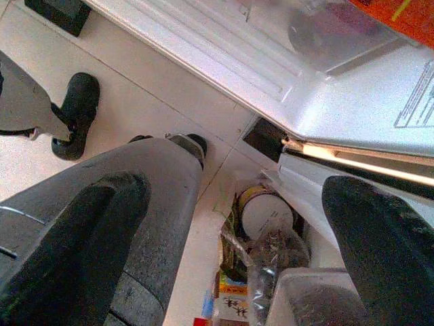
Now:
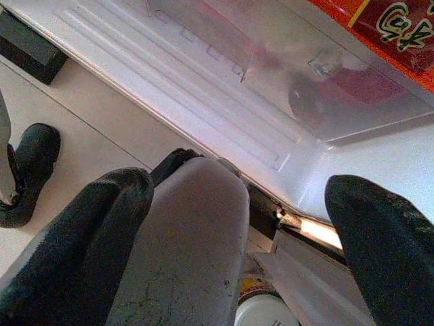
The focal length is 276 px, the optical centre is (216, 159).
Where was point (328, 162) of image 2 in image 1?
[326, 91]
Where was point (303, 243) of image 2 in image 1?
[300, 159]
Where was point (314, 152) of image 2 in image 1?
[314, 83]
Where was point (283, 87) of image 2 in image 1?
[283, 23]
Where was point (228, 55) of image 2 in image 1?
out of view
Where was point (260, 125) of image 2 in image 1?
[264, 61]
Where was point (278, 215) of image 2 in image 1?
[282, 141]
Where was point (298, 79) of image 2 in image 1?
[294, 15]
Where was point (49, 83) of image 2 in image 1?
[78, 35]
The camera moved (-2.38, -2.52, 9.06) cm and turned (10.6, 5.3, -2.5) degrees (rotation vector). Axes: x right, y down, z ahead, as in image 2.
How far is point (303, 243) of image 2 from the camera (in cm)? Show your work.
In image 1: (300, 159)
Lens distortion: small
With the camera's turn undone = (300, 159) rotated by (-10.6, -5.3, 2.5) degrees = (273, 213)
Disparity in x = 273 - 303 = -30 px
Pixels from centre = 273 - 216 = 57 px
Depth = (focal length * move right - pixels from centre * move ahead) / disparity = (276 * (-2.38) - 57 * 9.06) / (-30) = (-656.88 - 516.42) / (-30) = -1173.3 / (-30) = 39.1 cm
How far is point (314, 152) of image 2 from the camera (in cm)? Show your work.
In image 1: (314, 83)
Lens distortion: small
With the camera's turn undone = (314, 83) rotated by (-10.6, -5.3, 2.5) degrees = (285, 141)
Disparity in x = 285 - 314 = -29 px
Pixels from centre = 285 - 216 = 69 px
Depth = (focal length * move right - pixels from centre * move ahead) / disparity = (276 * (-2.38) - 69 * 9.06) / (-29) = (-656.88 - 625.14) / (-29) = -1282.02 / (-29) = 44.2 cm
